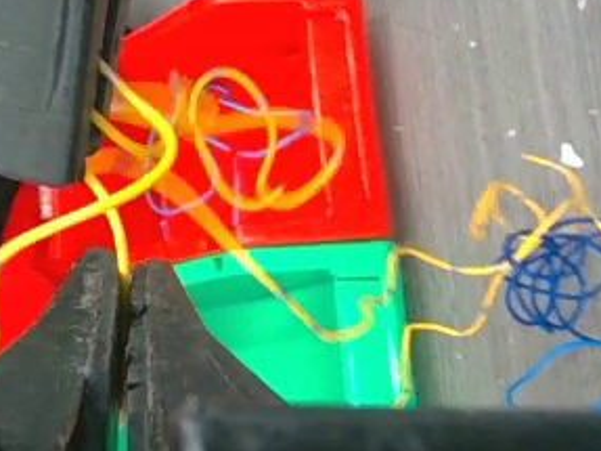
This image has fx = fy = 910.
Looking at point x=572, y=11 and point x=78, y=36, the one further back is point x=572, y=11.
Straight-line distance, point x=572, y=11 to point x=545, y=349: 13.8 cm.
Point x=264, y=166 lies at roughly 45.9 cm from the camera.
The 3D distance between point x=264, y=166 and point x=461, y=273 comes to 10.9 cm.
Of point x=499, y=282 and point x=55, y=80, the one in front from the camera's view is point x=55, y=80.
The scene depth at point x=461, y=273 is 41.8 cm.
